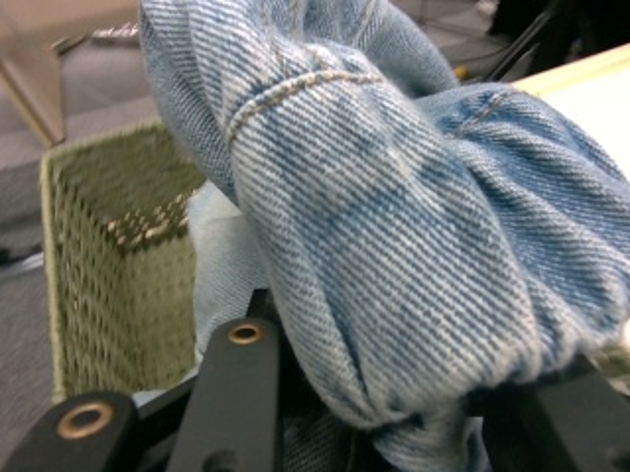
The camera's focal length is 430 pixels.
Is it the case that the point at (353, 193) lies farther from the camera than the point at (546, 75)?
A) No B) Yes
=> A)
Estimate, in the real 3D scene, the distance from the point at (325, 164) to the point at (323, 134). (in cm)
=> 0.5 cm
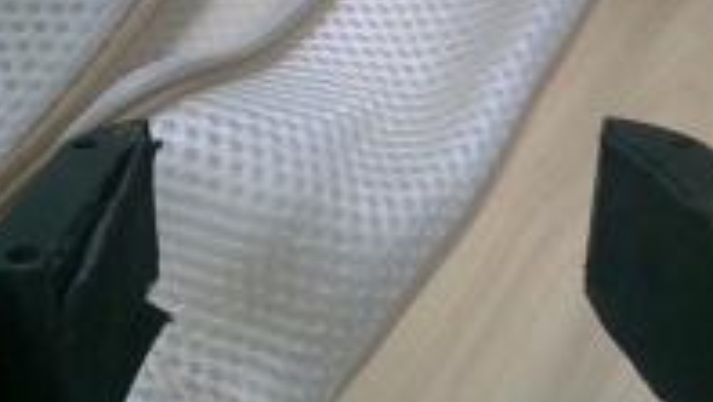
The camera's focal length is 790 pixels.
Estimate, in the real 3D scene, the distance from the point at (374, 335) to the point at (349, 342). (in cm)
=> 0.8 cm
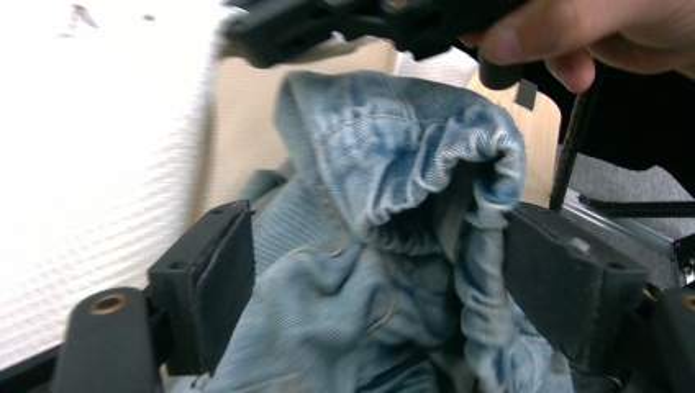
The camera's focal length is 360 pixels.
Estimate, in the real 3D scene, the distance from the point at (445, 66) to the point at (466, 31).
A) 16.5 cm B) 7.6 cm
=> A)
